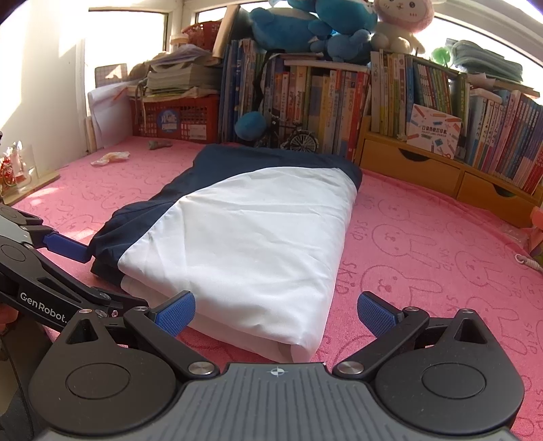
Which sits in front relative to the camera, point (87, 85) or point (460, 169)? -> point (460, 169)
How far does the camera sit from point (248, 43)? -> 0.48 m
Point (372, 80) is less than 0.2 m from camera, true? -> no
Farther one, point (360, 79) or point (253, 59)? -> point (253, 59)
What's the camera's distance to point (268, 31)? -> 0.46 m
